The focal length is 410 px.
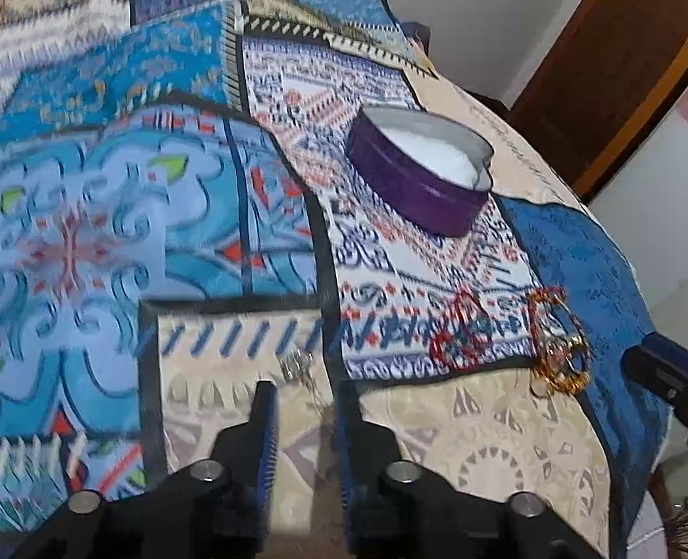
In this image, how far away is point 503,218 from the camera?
27.7 cm

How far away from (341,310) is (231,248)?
4.7 centimetres

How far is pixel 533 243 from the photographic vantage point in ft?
0.893

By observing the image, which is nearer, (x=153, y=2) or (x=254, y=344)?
(x=254, y=344)

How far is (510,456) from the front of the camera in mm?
138

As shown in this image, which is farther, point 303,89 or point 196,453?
point 303,89

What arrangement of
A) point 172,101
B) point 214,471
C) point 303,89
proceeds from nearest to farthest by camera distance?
point 214,471 → point 172,101 → point 303,89

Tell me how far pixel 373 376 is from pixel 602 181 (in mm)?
1342

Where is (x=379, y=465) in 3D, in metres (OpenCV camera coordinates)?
(0.008, 0.041, 0.082)

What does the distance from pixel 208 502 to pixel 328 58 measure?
36.5cm

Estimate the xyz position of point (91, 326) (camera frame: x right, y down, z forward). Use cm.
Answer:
(-8.4, 1.5, 11.6)

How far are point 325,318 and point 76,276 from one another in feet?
0.307

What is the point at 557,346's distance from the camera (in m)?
0.210

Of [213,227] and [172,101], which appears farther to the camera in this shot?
[172,101]

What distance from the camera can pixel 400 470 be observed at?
0.078 metres

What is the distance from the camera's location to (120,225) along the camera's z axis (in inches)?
5.08

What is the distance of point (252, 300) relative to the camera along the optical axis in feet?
0.468

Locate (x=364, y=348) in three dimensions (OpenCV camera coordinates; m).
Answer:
(0.008, 0.026, 0.153)

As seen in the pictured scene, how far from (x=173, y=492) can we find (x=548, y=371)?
19.2 centimetres

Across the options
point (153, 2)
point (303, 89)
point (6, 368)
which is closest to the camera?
point (6, 368)

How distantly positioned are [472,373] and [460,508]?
0.324ft

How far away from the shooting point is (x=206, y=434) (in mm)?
111

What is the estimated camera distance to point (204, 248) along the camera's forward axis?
0.140 m
